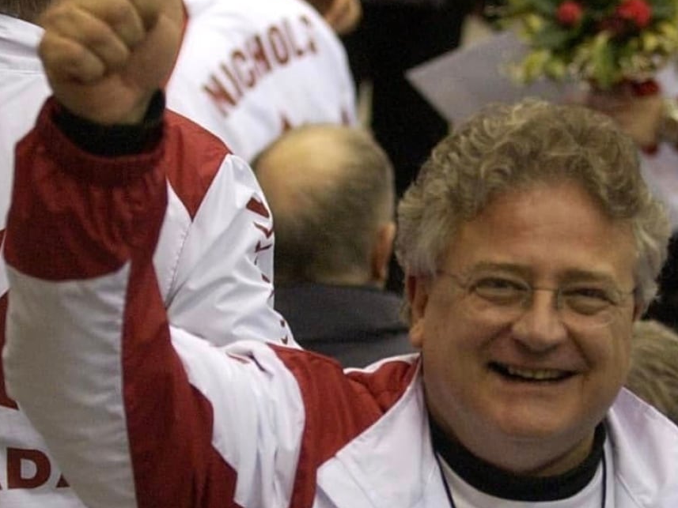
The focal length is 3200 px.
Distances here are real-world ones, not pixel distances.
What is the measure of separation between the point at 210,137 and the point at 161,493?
0.85m

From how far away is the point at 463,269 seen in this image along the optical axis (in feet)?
11.0

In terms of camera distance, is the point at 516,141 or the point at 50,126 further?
the point at 516,141

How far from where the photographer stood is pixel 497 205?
336 centimetres

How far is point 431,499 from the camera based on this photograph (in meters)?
3.29

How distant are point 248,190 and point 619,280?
1.63ft

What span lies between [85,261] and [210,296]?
0.96 m

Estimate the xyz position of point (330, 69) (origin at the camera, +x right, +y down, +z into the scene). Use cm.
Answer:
(-2, -40, 684)

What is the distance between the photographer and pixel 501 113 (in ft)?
11.8

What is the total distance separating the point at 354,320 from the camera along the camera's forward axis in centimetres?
491

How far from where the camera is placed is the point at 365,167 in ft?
17.7

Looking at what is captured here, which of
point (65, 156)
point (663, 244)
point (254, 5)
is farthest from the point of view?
point (254, 5)

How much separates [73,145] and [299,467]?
80cm

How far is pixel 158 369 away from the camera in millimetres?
2753

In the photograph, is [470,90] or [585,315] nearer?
[585,315]

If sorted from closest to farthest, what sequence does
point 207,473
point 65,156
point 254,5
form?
1. point 65,156
2. point 207,473
3. point 254,5

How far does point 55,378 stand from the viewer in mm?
2653

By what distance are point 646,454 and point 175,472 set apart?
82 centimetres

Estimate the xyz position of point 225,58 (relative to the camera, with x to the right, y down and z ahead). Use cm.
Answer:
(-22, -38, 624)

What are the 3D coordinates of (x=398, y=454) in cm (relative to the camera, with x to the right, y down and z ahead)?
(6, 21, 329)

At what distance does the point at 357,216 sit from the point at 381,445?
6.46 ft

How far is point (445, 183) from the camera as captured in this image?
3.46 meters

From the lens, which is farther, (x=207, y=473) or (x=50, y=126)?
(x=207, y=473)
